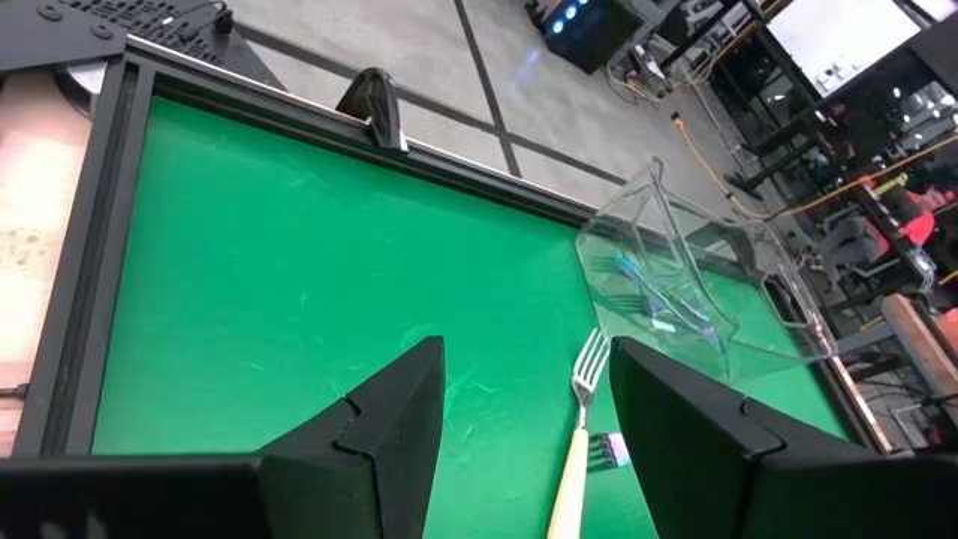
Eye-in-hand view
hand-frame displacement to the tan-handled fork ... Right 4 centimeters, down 18 centimeters, forward 13 centimeters.
